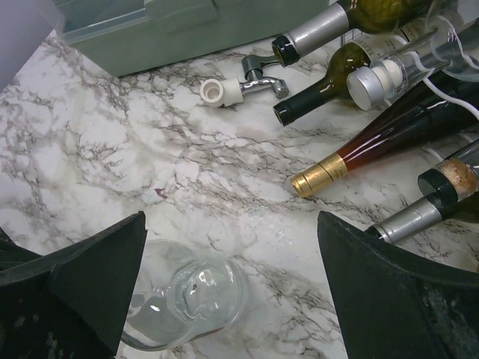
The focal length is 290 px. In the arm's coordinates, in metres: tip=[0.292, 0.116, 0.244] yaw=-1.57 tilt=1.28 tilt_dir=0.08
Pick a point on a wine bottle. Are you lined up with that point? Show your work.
Wine bottle: at (400, 129)
Where the gripper would land if lowered straight down: (289, 268)
Offset right in the picture ≈ 0.137 m
Offset up in the picture ≈ 0.133 m
Picture right, in the arm's axes = (cos(yaw), sin(yaw)) = (cos(-1.57), sin(-1.57)) = (0.001, -1.000)
Picture up, in the arm's axes = (-sin(yaw), cos(yaw)) = (1.000, 0.001)
Move = offset right × picture right + offset up × picture up = 0.137 × (0.001, -1.000) + 0.133 × (1.000, 0.001) = (0.133, -0.137) m
Goal = tip + move = (0.292, 0.116) + (0.133, -0.137) = (0.425, -0.021) m
Distance to move = √(0.133² + (-0.137)²) = 0.191 m
Lined up (within 0.02 m)? 0.191 ≥ 0.02, so no
